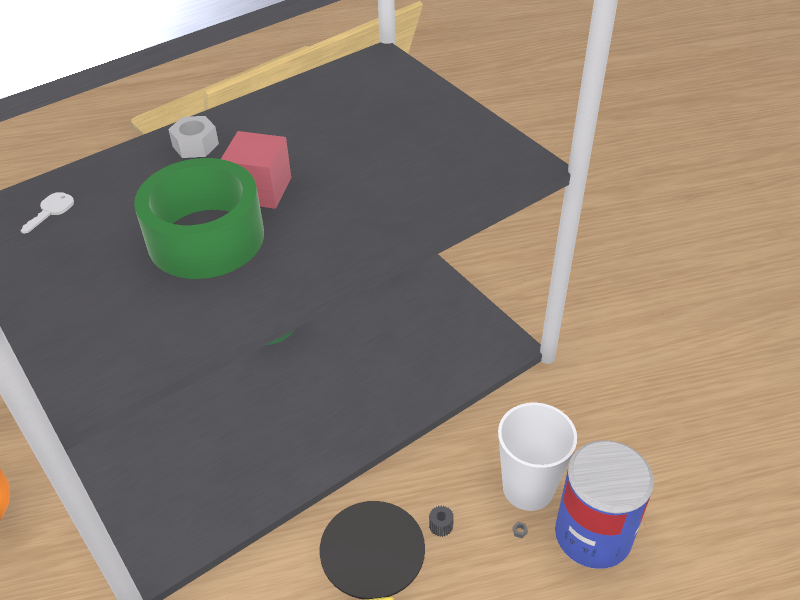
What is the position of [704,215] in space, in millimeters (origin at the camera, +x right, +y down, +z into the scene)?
(408, -113, 1158)

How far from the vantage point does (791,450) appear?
2.947 ft

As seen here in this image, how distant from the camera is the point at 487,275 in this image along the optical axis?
42.72 inches

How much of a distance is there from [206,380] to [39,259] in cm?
27.9

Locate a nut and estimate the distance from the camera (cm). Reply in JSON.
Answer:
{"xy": [193, 136], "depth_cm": 81.0}

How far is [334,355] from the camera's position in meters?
0.982

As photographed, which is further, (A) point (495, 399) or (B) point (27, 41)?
(A) point (495, 399)

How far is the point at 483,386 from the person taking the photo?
948 millimetres

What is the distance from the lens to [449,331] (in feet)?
3.297

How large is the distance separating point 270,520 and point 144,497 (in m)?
0.131

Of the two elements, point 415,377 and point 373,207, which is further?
point 415,377

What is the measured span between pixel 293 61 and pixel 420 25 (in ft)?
1.682

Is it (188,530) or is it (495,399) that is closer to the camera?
(188,530)

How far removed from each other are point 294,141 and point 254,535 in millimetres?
382

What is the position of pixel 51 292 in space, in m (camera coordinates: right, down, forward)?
(-0.282, -0.006, 0.699)

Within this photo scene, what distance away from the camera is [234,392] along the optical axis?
0.948 meters

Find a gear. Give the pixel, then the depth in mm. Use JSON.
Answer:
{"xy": [441, 521], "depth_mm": 827}

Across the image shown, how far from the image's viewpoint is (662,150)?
1.259m

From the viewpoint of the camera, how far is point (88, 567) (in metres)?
0.821
